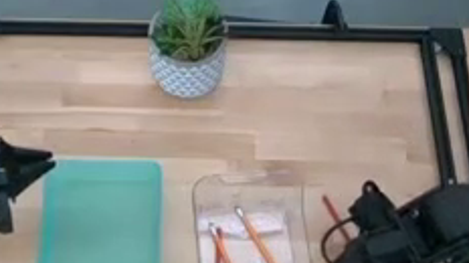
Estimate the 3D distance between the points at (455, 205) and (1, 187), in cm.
58.3
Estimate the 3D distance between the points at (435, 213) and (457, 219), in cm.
2.6
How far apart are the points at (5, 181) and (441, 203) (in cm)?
56.4
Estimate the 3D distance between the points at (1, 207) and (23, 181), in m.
0.08
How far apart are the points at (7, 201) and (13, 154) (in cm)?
9.3
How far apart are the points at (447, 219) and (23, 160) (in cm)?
57.4
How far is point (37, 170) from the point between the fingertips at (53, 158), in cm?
3.4
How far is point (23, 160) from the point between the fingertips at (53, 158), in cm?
4.3
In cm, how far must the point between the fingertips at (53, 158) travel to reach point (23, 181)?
5.4
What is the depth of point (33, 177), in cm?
91.3
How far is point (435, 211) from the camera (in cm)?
79.1
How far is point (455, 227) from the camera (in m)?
0.78
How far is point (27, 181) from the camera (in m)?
0.91
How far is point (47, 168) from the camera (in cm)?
92.1
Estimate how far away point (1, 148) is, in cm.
91.6
